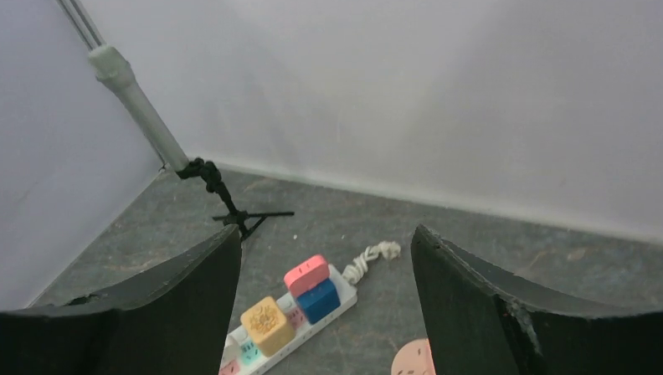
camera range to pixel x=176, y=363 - 3.4 inches
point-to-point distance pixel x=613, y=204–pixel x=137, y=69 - 39.9 inches
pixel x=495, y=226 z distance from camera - 26.3 inches
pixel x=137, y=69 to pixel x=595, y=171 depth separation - 11.2 inches
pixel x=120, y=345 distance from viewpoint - 2.5 inches
